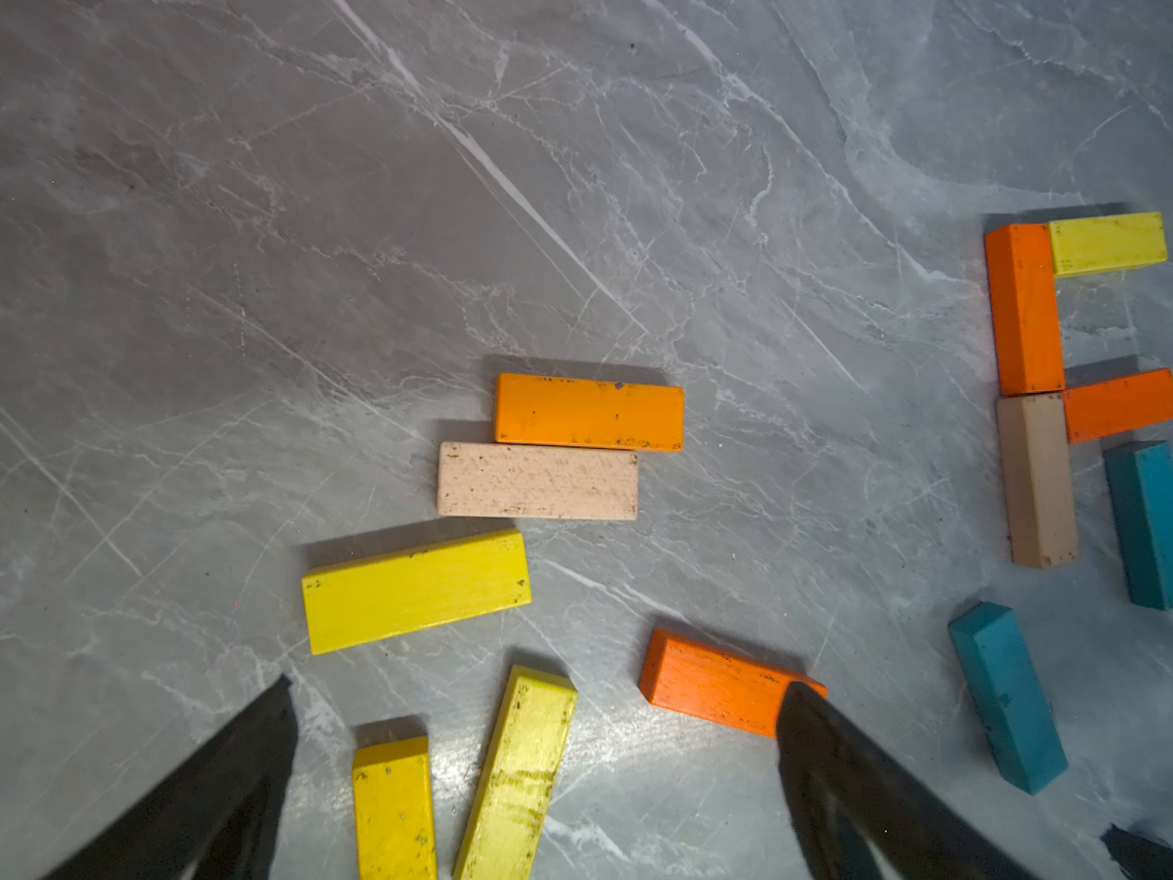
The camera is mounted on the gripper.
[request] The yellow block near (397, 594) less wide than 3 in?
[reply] yes
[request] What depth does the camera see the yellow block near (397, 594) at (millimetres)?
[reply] I'd say 197 mm.
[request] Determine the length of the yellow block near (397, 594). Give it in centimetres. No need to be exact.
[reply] Approximately 9 cm.
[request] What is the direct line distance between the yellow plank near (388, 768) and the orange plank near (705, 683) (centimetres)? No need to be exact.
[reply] approx 14 cm
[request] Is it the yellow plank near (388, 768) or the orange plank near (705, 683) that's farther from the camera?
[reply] The orange plank.
